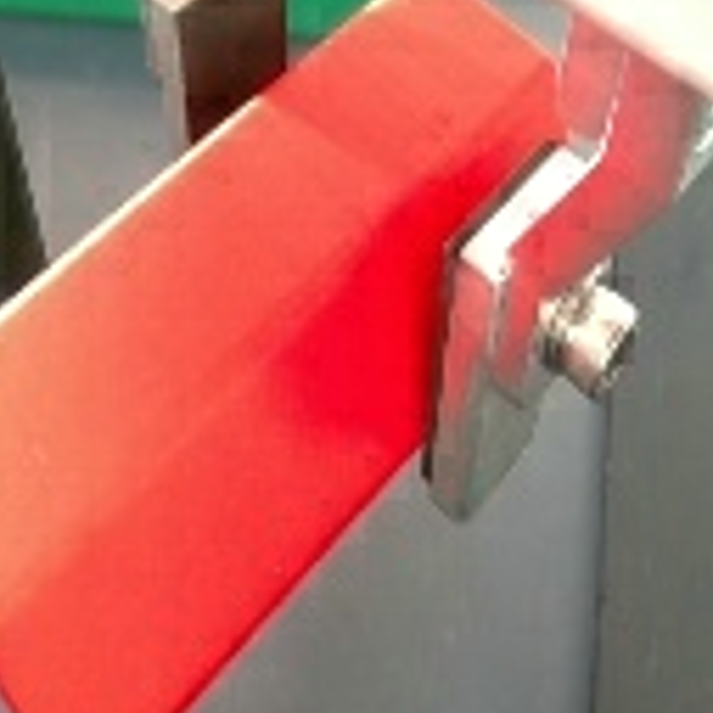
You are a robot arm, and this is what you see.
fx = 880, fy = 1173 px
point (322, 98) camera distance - 12.8cm
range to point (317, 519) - 12.0cm
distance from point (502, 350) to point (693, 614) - 15.6cm
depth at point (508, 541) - 28.3cm
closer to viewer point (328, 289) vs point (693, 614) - Point (328, 289)
